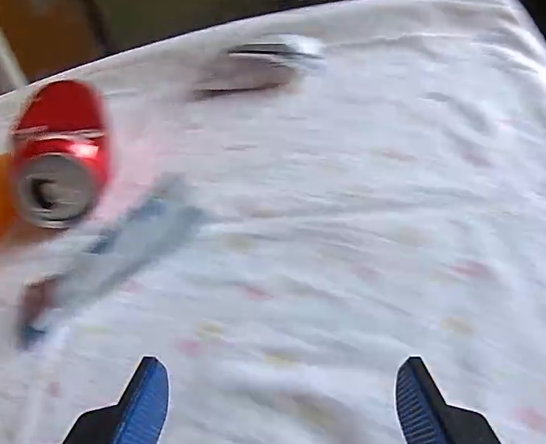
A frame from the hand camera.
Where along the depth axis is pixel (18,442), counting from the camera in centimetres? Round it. 19
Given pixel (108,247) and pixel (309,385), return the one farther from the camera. pixel (108,247)
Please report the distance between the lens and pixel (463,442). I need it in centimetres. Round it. 8
